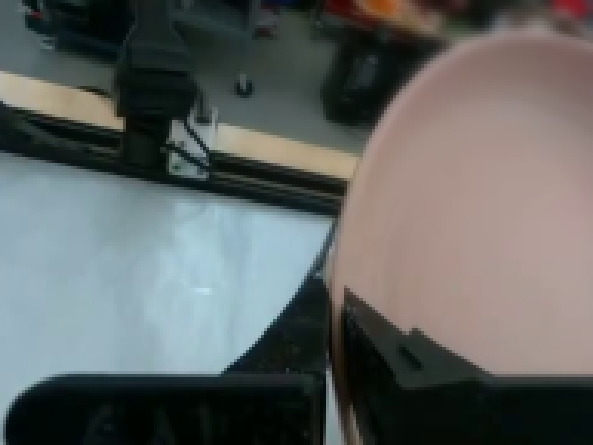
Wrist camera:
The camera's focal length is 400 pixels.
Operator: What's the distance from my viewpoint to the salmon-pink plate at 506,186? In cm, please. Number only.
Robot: 15.1
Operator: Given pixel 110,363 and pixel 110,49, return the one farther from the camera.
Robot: pixel 110,49
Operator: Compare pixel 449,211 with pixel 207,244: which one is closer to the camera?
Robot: pixel 449,211
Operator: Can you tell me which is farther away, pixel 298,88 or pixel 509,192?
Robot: pixel 298,88
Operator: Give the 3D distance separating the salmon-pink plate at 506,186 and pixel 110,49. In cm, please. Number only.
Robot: 252.4
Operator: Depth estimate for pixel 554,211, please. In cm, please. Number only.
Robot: 16.2
